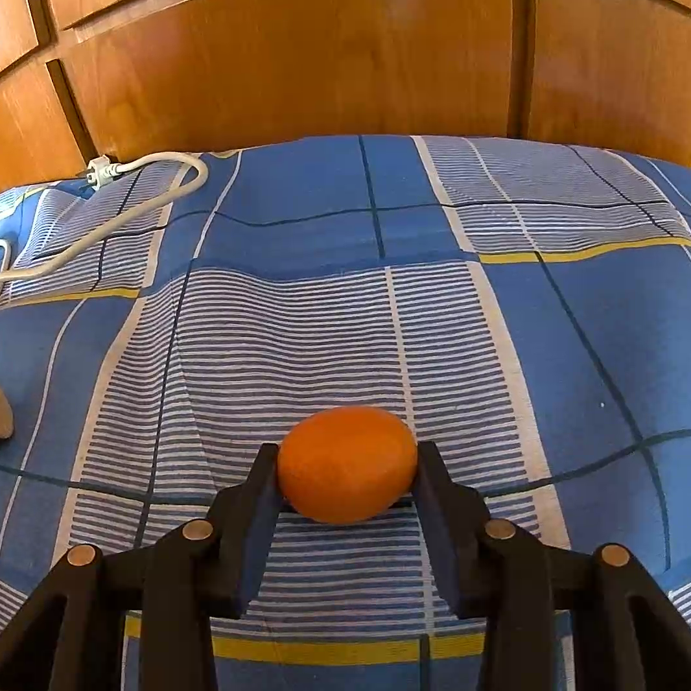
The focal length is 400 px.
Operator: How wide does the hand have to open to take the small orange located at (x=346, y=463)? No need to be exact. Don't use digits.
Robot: four centimetres
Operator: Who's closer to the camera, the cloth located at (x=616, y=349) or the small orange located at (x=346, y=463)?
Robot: the small orange
